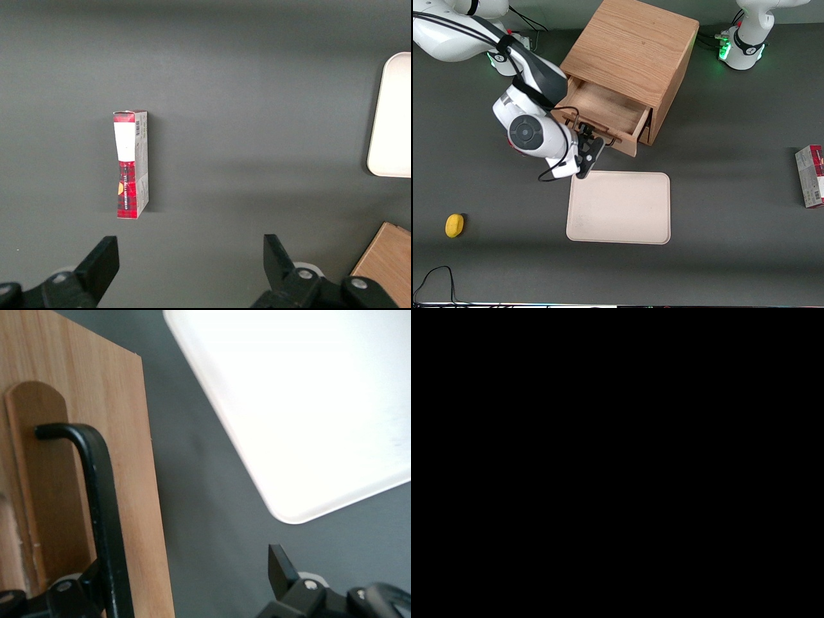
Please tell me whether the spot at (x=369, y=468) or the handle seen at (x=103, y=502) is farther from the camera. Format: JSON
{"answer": "spot at (x=369, y=468)"}

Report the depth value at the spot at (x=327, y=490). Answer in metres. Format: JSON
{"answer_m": 0.34}

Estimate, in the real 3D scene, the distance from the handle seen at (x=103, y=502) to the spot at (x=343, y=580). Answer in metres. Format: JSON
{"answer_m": 0.37}

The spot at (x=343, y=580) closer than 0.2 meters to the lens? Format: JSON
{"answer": false}

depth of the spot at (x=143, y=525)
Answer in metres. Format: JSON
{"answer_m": 0.19}

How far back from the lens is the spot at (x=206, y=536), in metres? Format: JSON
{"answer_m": 0.41}

